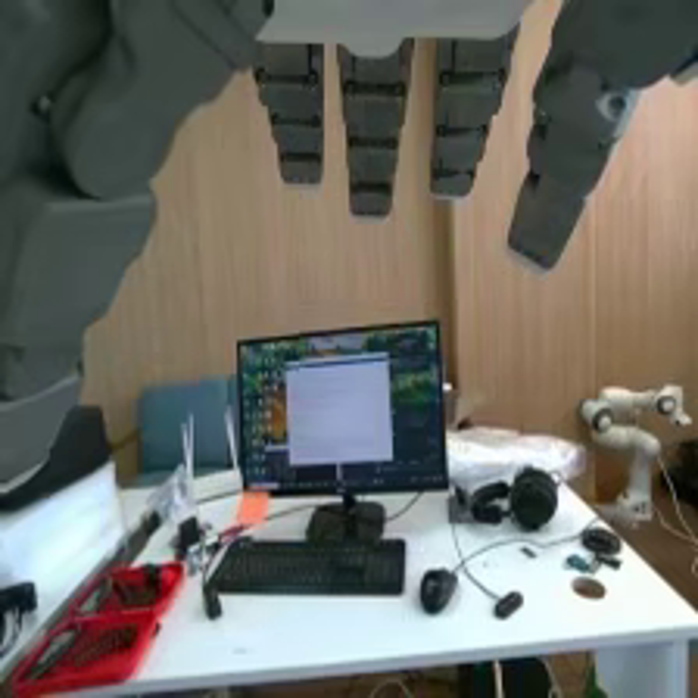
Query: What length does the monitor have (centimeters)? Reply in plain English.
Result: It comes to about 52.9 cm.
Query: The monitor is how far from the camera (centimeters)? Reply in plain English.
Result: 109.7 cm or so.
